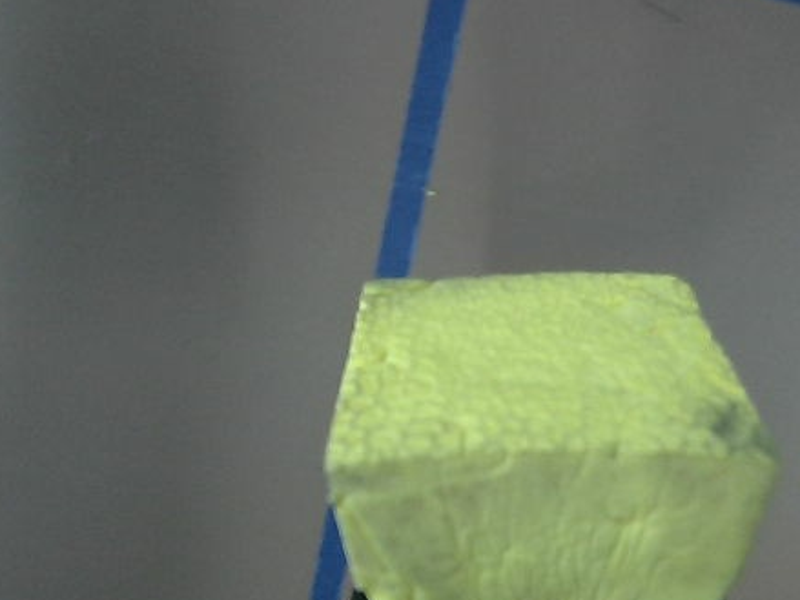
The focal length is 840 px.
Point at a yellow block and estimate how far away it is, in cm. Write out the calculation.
Pixel: (549, 460)
Opposite edges: (328, 494), (769, 494)
Size in the image = 769 - 328 = 441 px
True size ≈ 6.2 cm
Distance = focal length × true size / size in the image = 840 × 6.2 / 441 = 11.8 cm
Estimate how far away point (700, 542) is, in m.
0.120
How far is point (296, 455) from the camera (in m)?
0.263
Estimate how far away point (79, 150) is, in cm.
22.3
